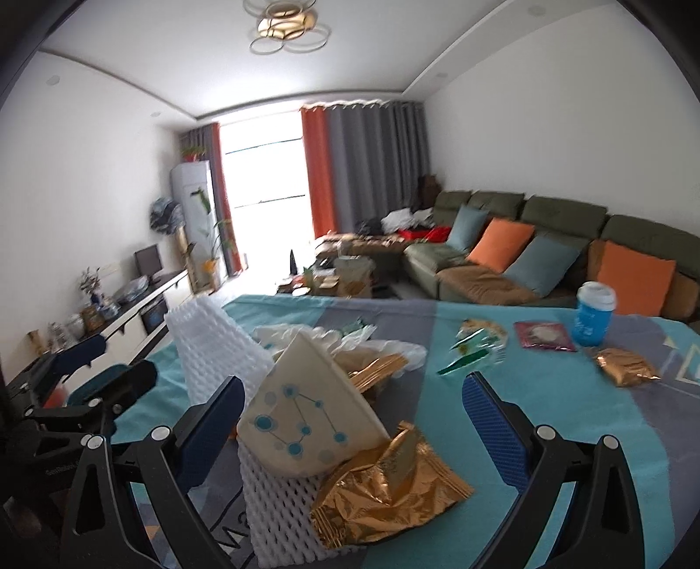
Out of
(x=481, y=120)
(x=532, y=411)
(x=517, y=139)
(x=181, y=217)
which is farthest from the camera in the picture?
(x=181, y=217)

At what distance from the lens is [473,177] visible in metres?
2.546

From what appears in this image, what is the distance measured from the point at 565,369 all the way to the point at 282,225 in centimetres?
406.8

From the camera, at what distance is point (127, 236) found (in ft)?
6.377

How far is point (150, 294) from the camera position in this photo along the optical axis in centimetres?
192.4

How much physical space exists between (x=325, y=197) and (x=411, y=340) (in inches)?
142.66

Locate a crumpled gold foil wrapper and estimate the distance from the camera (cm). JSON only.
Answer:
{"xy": [384, 489], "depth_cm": 13.3}

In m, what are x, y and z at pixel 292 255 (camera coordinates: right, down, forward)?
(-0.406, -0.330, 1.787)

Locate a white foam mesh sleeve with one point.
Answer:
(285,494)

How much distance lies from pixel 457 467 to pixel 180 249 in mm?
3548

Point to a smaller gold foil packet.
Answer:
(625, 372)

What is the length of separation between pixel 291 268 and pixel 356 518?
1.739m

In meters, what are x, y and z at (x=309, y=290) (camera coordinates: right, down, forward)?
(-0.192, -0.060, 1.233)

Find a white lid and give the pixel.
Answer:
[597,293]

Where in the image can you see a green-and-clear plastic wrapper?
(477, 346)

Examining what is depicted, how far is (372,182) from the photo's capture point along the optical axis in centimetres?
360.4

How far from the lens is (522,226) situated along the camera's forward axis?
5.133ft

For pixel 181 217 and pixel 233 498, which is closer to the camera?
pixel 233 498

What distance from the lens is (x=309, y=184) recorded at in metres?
3.479

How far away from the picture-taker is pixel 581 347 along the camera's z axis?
26.4 centimetres

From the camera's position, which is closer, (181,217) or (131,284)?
(131,284)

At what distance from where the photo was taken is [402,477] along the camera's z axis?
0.478 feet

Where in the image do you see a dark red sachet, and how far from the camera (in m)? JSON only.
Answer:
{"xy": [545, 335], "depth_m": 0.294}
